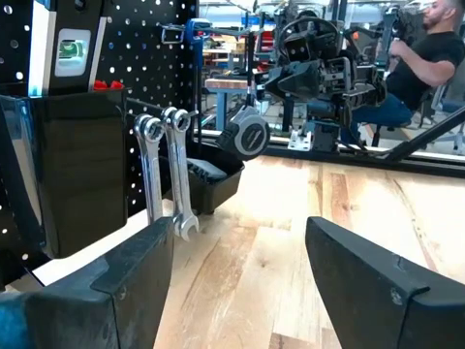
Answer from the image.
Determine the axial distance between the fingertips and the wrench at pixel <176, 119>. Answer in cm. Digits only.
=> 20.7
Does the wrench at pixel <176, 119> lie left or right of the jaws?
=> left
